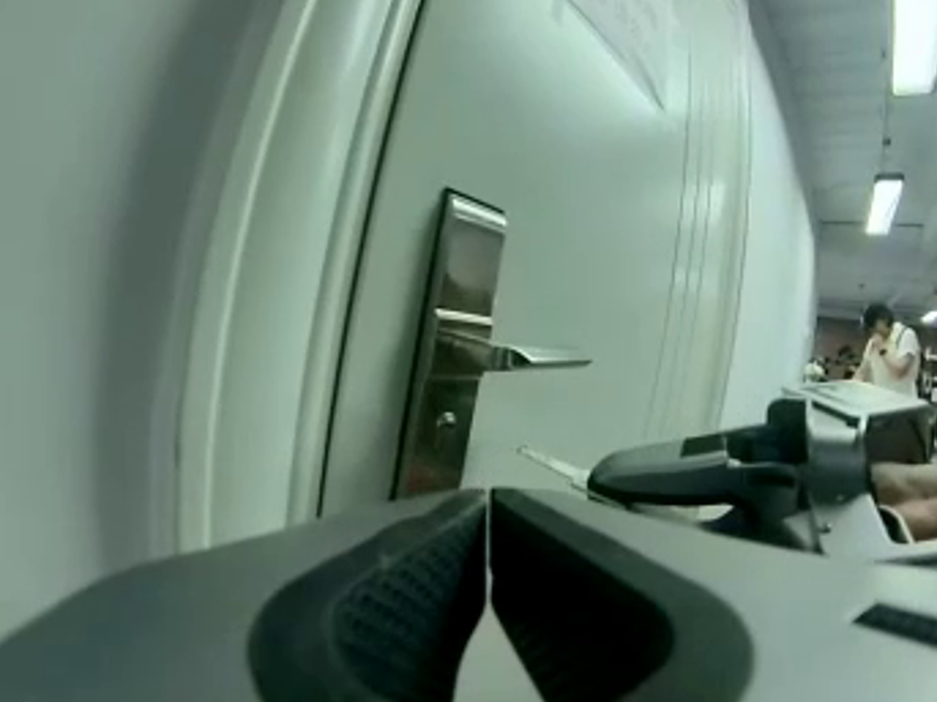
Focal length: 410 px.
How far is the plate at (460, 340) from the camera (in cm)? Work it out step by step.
Actual span ≈ 8.9 cm
Edge pixels: (418, 340), (529, 359)
Span in pixels = √((529 - 418)² + (359 - 340)²) = 113 px
Distance from the camera = focal length × actual span / span in pixels = 410 × 8.9 / 113 = 32.3 cm
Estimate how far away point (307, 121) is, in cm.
23.4
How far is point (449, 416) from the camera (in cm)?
34.2
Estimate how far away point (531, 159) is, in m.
0.403
